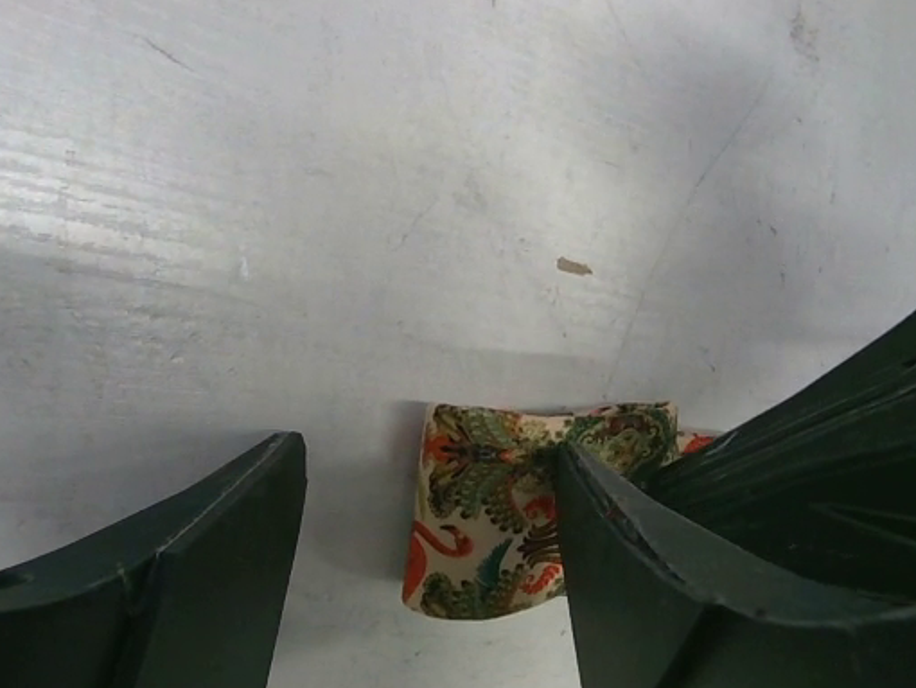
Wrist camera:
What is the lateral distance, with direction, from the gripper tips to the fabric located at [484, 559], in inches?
Looks like 0.5 inches to the right.
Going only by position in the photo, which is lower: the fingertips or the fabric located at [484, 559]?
The fabric located at [484, 559] is lower in the photo.
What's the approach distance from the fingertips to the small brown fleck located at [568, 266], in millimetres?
62 millimetres more.
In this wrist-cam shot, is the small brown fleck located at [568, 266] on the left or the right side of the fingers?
Easy: right.
